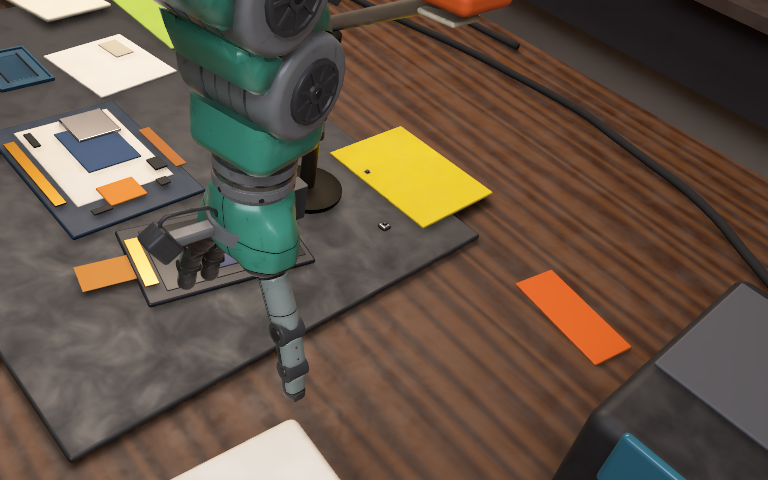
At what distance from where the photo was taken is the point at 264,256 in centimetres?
51.6

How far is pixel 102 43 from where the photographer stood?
1456 mm

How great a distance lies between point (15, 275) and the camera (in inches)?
38.84

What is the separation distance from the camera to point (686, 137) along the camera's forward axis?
161.3 centimetres

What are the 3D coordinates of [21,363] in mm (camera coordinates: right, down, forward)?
(-436, 149, 886)

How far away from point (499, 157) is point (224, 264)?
619mm

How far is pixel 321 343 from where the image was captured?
100.3 centimetres

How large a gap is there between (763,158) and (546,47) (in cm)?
79.2

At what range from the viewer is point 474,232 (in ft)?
4.003

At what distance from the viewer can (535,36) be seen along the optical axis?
253.6 cm

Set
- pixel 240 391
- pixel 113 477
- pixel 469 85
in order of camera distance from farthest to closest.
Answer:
pixel 469 85 → pixel 240 391 → pixel 113 477

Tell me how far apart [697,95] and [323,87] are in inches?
79.83

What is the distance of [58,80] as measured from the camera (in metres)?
1.349

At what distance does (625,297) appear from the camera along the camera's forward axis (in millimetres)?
1180

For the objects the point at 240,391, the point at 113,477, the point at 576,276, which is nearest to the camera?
the point at 113,477

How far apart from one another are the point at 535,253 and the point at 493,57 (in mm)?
695

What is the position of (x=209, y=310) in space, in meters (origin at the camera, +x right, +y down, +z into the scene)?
(-0.236, 0.096, 0.998)

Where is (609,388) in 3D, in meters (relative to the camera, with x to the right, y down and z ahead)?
(0.315, 0.208, 1.029)

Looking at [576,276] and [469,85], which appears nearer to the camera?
[576,276]

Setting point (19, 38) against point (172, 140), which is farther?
point (19, 38)

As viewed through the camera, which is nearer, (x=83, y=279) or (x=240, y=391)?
(x=240, y=391)

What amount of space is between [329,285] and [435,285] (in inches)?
6.59

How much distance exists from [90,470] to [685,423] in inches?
25.02
